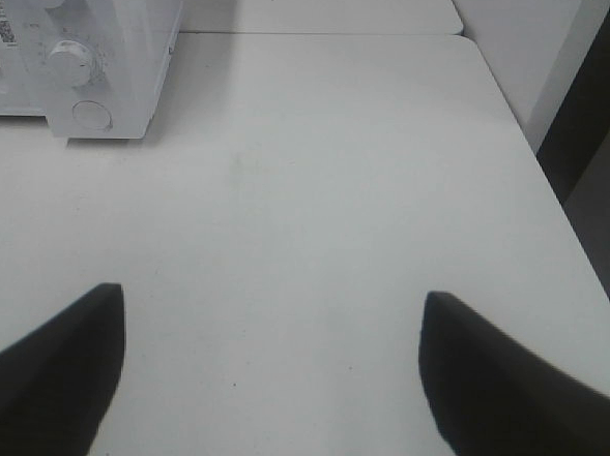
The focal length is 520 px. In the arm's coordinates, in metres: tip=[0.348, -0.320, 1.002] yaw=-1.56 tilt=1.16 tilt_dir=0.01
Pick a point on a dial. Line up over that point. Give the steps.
Dial: at (73, 62)
Where the gripper would land: below the picture
Offset right in the picture ~ -0.166 m
Offset up in the picture ~ 0.329 m
Picture right, in the arm's axes = (cos(yaw), sin(yaw)) = (cos(-1.56), sin(-1.56)) = (0.011, -1.000)
Picture up, in the arm's axes = (-sin(yaw), cos(yaw)) = (1.000, 0.011)
Move = offset right * picture right + offset up * picture up = -0.166 * (0.011, -1.000) + 0.329 * (1.000, 0.011) = (0.327, 0.170) m
Goal = tip + move = (0.348, -0.320) + (0.327, 0.170) = (0.675, -0.150) m
Length of the move = sqrt(0.327**2 + 0.170**2) = 0.369 m
Lined up to begin with (within 0.02 m)? 0.369 >= 0.02, so no
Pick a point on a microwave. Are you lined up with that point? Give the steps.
Microwave: at (67, 39)
Where the gripper would land: below the picture
Offset right in the picture ~ -0.171 m
Offset up in the picture ~ 0.342 m
Picture right, in the arm's axes = (cos(yaw), sin(yaw)) = (cos(-1.56), sin(-1.56)) = (0.011, -1.000)
Picture up, in the arm's axes = (-sin(yaw), cos(yaw)) = (1.000, 0.011)
Move = offset right * picture right + offset up * picture up = -0.171 * (0.011, -1.000) + 0.342 * (1.000, 0.011) = (0.340, 0.175) m
Goal = tip + move = (0.348, -0.320) + (0.340, 0.175) = (0.688, -0.145) m
Length of the move = sqrt(0.340**2 + 0.175**2) = 0.382 m
Lined up (within 0.02 m)? 0.382 >= 0.02, so no
